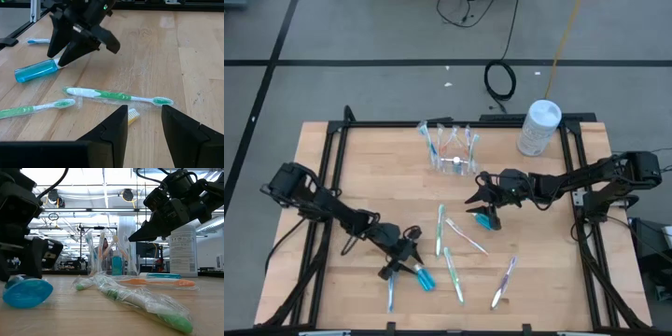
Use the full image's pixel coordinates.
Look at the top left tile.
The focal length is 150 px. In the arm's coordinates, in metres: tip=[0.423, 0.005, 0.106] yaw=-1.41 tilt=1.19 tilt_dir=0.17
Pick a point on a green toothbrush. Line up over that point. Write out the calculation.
Green toothbrush: at (120, 96)
Where the gripper would land: (141, 163)
Offset right in the picture ≈ -0.029 m
Offset up in the picture ≈ 0.099 m
Picture right, in the arm's axes = (cos(yaw), sin(yaw)) = (cos(-1.41), sin(-1.41)) = (0.160, -0.987)
Picture up, in the arm's axes = (-sin(yaw), cos(yaw)) = (0.987, 0.160)
Move = offset right * picture right + offset up * picture up = -0.029 * (0.160, -0.987) + 0.099 * (0.987, 0.160) = (0.093, 0.044) m
New position = tip + move = (0.423, 0.005) + (0.093, 0.044) = (0.516, 0.049) m
Length of the move = sqrt(0.093^2 + 0.044^2) = 0.103 m
Lined up already (within 0.02 m)? 0.103 >= 0.02, so no
